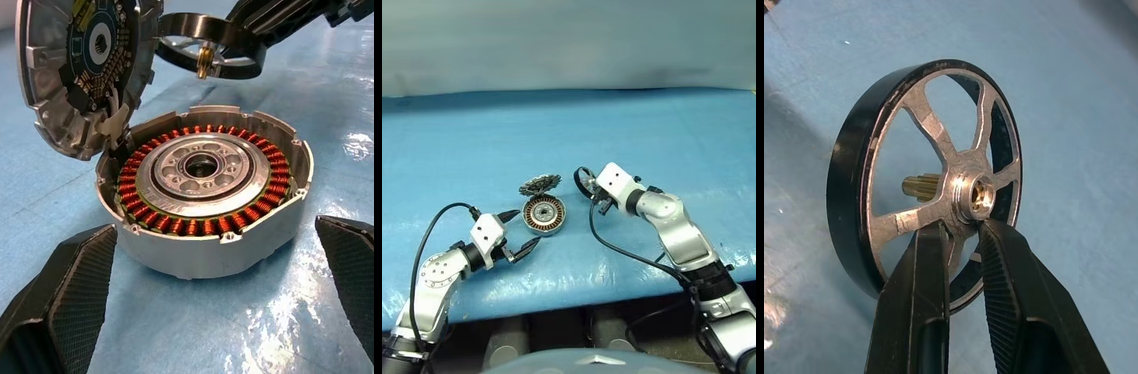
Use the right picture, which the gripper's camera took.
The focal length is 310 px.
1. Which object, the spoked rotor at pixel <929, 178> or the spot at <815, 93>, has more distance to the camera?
Of the spoked rotor at pixel <929, 178> and the spot at <815, 93>, the one with the larger depth is the spot at <815, 93>.
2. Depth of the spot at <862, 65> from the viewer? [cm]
Measured from the camera, the spot at <862, 65> is 20.0 cm away.
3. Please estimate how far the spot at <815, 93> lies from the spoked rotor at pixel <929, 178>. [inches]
The actual distance between the spot at <815, 93> and the spoked rotor at pixel <929, 178> is close to 4.2 in.
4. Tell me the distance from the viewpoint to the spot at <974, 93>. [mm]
The z-distance from the camera to the spot at <974, 93> is 116 mm.
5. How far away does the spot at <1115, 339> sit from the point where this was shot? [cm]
The z-distance from the camera to the spot at <1115, 339> is 19.2 cm.
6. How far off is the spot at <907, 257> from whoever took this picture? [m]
The distance from the camera to the spot at <907, 257> is 0.075 m.
